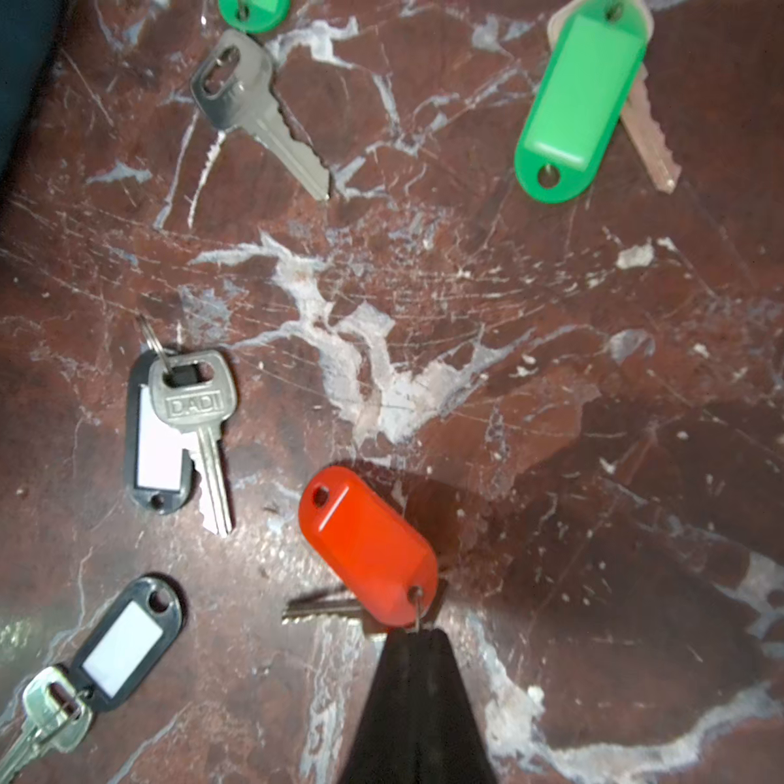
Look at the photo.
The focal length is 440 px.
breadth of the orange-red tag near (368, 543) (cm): 2.3
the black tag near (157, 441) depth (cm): 13.7
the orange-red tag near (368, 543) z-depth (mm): 117
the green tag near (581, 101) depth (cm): 11.5
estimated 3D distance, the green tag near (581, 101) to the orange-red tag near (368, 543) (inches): 4.8
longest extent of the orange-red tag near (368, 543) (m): 0.044
